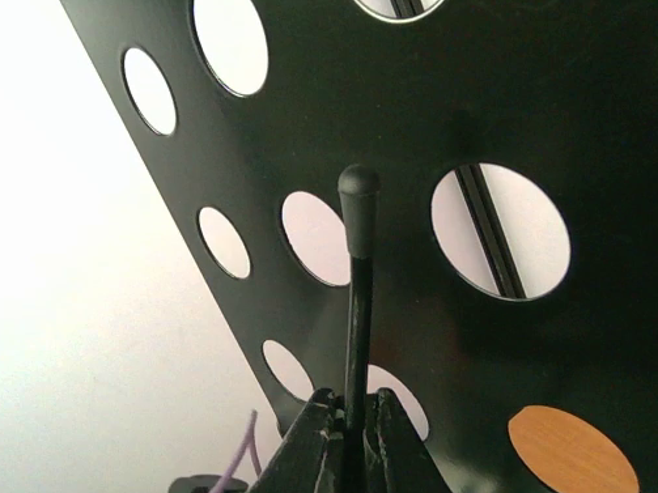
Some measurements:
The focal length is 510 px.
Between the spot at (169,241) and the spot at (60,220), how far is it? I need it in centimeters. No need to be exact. The distance is about 12 cm.
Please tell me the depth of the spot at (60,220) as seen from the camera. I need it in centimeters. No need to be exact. The camera is 57 cm from the spot at (60,220).
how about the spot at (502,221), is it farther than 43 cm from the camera Yes
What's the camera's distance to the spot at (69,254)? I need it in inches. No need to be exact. Approximately 23 in.
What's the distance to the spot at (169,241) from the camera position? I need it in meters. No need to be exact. Somewhere near 0.62 m.
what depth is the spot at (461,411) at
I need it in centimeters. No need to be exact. Approximately 10 cm.
